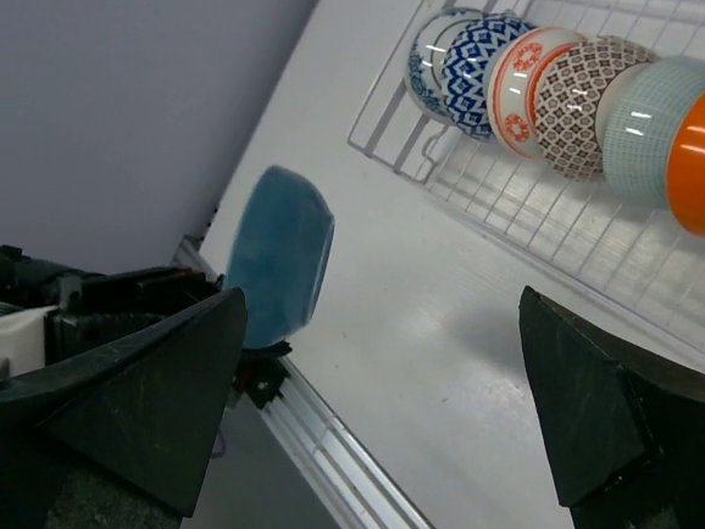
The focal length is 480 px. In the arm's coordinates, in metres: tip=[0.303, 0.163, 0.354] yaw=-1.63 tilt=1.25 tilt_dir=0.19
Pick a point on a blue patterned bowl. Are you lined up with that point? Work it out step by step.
Blue patterned bowl: pixel (473, 53)
Spot straight below the gripper: (629, 352)
Offset right in the picture ~ -0.064 m
Offset up in the picture ~ 0.247 m
Picture right, in the arm's axes = (cos(yaw), sin(yaw)) = (cos(-1.63), sin(-1.63)) = (-0.059, -0.998)
Picture up, in the arm's axes = (-sin(yaw), cos(yaw)) = (0.998, -0.059)
Move = offset right * picture right + offset up * picture up = -0.064 * (-0.059, -0.998) + 0.247 * (0.998, -0.059) = (0.250, 0.049) m
Goal = tip + move = (0.303, 0.163) + (0.250, 0.049) = (0.553, 0.212) m
Distance to move = sqrt(0.250**2 + 0.049**2) = 0.255 m
Lined up (within 0.02 m)? 0.255 >= 0.02, so no
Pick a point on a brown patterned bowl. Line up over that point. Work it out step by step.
Brown patterned bowl: pixel (581, 87)
Spot straight below the gripper: (629, 352)
Offset right in the picture ~ 0.019 m (measured in the arm's xy plane; from this camera angle, the point appears left of the landing spot)
Offset up in the picture ~ 0.179 m
Picture right, in the arm's axes = (cos(yaw), sin(yaw)) = (cos(-1.63), sin(-1.63)) = (-0.059, -0.998)
Picture up, in the arm's axes = (-sin(yaw), cos(yaw)) = (0.998, -0.059)
Move = offset right * picture right + offset up * picture up = 0.019 * (-0.059, -0.998) + 0.179 * (0.998, -0.059) = (0.178, -0.030) m
Goal = tip + move = (0.303, 0.163) + (0.178, -0.030) = (0.481, 0.133) m
Distance to move = sqrt(0.178**2 + (-0.030)**2) = 0.181 m
Lined up already (within 0.02 m)? 0.181 >= 0.02, so no
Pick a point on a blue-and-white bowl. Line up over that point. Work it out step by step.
Blue-and-white bowl: pixel (429, 46)
Spot straight below the gripper: (629, 352)
Offset right in the picture ~ -0.112 m
Offset up in the picture ~ 0.280 m
Picture right, in the arm's axes = (cos(yaw), sin(yaw)) = (cos(-1.63), sin(-1.63)) = (-0.059, -0.998)
Picture up, in the arm's axes = (-sin(yaw), cos(yaw)) = (0.998, -0.059)
Move = offset right * picture right + offset up * picture up = -0.112 * (-0.059, -0.998) + 0.280 * (0.998, -0.059) = (0.286, 0.095) m
Goal = tip + move = (0.303, 0.163) + (0.286, 0.095) = (0.589, 0.258) m
Distance to move = sqrt(0.286**2 + 0.095**2) = 0.301 m
Lined up already (within 0.02 m)? 0.301 >= 0.02, so no
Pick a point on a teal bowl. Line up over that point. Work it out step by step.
Teal bowl: pixel (649, 113)
Spot straight below the gripper: (629, 352)
Offset right in the picture ~ 0.060 m
Offset up in the picture ~ 0.144 m
Picture right, in the arm's axes = (cos(yaw), sin(yaw)) = (cos(-1.63), sin(-1.63)) = (-0.059, -0.998)
Picture up, in the arm's axes = (-sin(yaw), cos(yaw)) = (0.998, -0.059)
Move = offset right * picture right + offset up * picture up = 0.060 * (-0.059, -0.998) + 0.144 * (0.998, -0.059) = (0.140, -0.068) m
Goal = tip + move = (0.303, 0.163) + (0.140, -0.068) = (0.443, 0.095) m
Distance to move = sqrt(0.140**2 + (-0.068)**2) = 0.156 m
Lined up already (within 0.02 m)? 0.156 >= 0.02, so no
